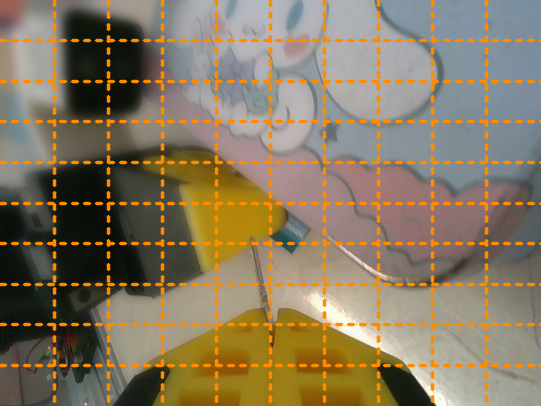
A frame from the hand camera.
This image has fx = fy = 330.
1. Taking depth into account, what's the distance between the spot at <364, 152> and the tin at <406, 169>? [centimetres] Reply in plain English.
The distance is about 1.0 centimetres.
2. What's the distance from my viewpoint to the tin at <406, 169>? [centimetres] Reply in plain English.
Estimated at 6.3 centimetres.
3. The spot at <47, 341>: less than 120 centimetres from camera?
yes
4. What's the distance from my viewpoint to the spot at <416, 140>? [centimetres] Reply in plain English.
The camera is 6.2 centimetres from the spot at <416, 140>.
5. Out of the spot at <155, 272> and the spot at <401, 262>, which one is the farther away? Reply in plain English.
It's the spot at <155, 272>.
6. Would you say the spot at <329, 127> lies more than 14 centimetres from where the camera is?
no
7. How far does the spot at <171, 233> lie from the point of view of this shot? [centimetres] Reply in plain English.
It's about 12.7 centimetres away.
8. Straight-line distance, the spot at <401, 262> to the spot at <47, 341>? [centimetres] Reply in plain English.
I'd say 56.2 centimetres.
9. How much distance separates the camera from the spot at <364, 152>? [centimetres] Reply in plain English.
About 7.0 centimetres from the camera.
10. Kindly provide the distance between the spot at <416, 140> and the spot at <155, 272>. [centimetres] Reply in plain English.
Roughly 11.4 centimetres in a straight line.
